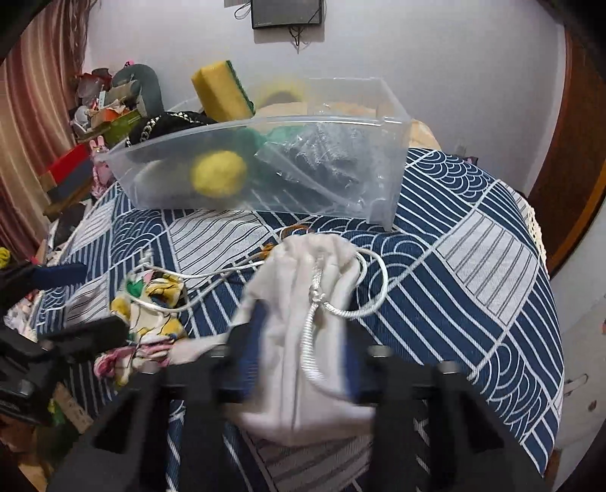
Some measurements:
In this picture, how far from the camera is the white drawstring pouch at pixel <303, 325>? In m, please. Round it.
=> 0.09 m
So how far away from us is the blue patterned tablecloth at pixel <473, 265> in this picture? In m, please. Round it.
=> 0.12 m
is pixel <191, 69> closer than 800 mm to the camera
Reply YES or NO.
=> NO
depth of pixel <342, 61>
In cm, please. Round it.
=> 102 cm
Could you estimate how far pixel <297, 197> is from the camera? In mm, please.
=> 153 mm
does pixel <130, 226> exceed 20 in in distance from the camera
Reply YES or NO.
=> NO
